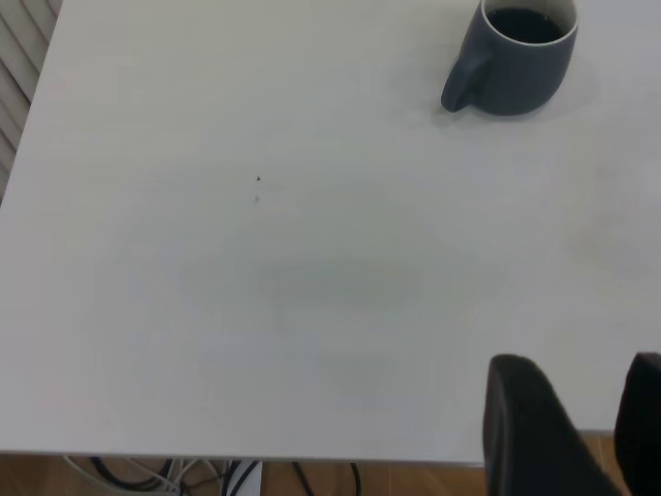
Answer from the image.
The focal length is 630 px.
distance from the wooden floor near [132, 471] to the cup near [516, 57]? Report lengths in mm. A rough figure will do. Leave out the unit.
1112

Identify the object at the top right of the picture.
It is a dark mug with liquid in it.

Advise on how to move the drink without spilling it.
Keep it upright and move slowly

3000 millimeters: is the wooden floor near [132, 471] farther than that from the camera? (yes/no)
No.

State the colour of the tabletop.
White

